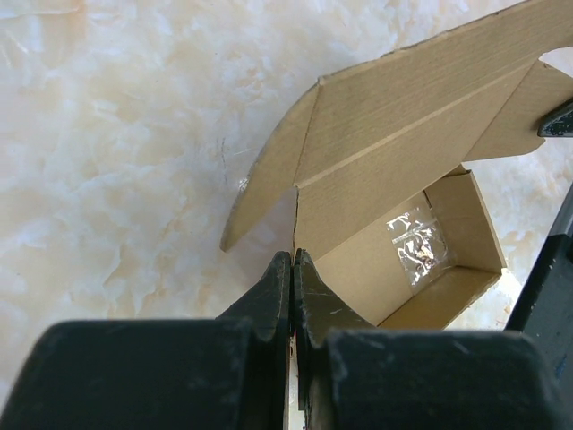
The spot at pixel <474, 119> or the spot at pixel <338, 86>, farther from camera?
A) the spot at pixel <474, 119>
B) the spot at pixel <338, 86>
A)
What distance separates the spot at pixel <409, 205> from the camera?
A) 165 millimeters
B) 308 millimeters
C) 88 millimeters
B)
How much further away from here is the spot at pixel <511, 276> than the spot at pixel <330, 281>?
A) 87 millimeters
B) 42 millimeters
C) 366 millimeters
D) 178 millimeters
A)
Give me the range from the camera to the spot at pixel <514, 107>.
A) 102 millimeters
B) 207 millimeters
B)
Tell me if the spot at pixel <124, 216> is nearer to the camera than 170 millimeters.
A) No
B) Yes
A)
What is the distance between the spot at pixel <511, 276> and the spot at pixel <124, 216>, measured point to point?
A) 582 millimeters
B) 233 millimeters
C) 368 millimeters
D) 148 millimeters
C)
